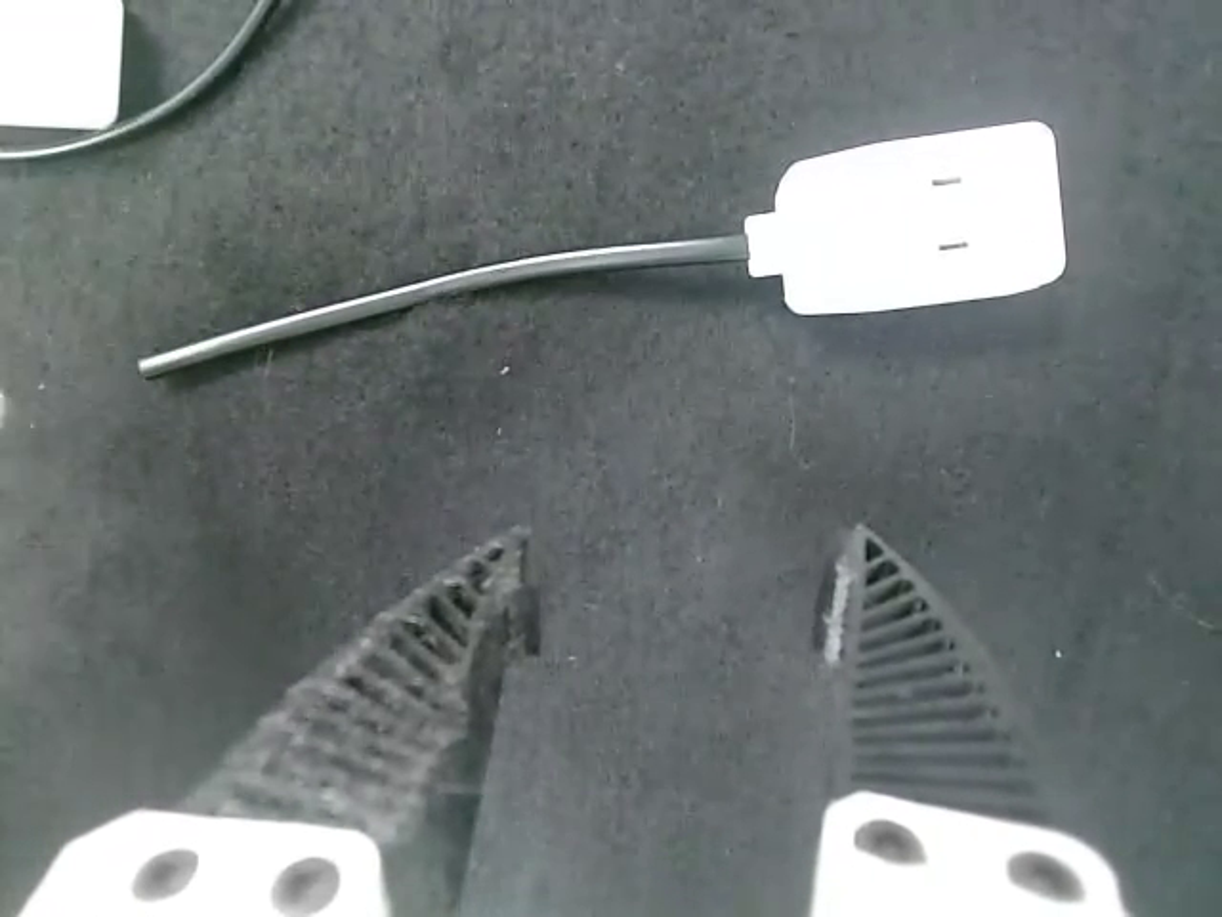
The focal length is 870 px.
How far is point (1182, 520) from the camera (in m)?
0.176
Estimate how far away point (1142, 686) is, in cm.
17.7
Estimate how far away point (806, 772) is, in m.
0.181
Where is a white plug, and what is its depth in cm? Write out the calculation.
Location: (944, 218)
Opposite edges: (893, 142), (916, 307)
Apparent span = √((916 − 893)² + (307 − 142)²) = 167 px
Actual span ≈ 3.1 cm
Depth = focal length × actual span ÷ apparent span = 870 × 3.1 ÷ 167 = 16.1 cm
